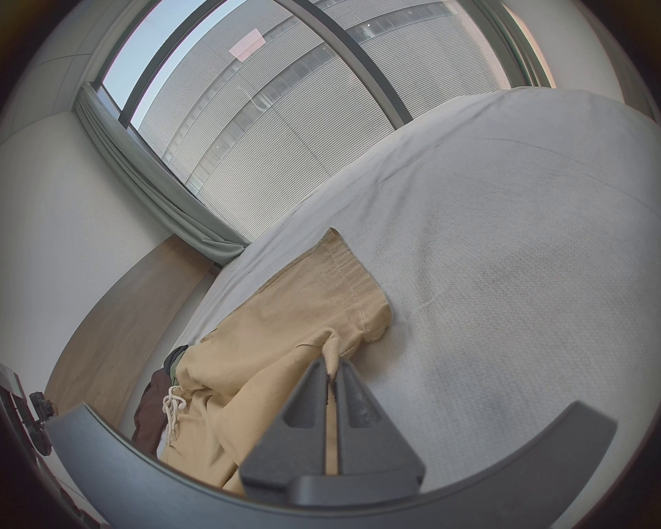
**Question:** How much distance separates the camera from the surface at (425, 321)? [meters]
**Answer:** Roughly 0.107 m.

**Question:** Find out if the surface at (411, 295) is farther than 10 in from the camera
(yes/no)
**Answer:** No.

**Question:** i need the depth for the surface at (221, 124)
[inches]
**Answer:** 33.2 in.

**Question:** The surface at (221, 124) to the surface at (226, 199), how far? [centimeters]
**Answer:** They're about 50.7 cm apart.

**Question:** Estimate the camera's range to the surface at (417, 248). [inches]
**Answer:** Around 6.3 in.

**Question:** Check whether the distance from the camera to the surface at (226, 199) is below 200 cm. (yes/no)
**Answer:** Yes.

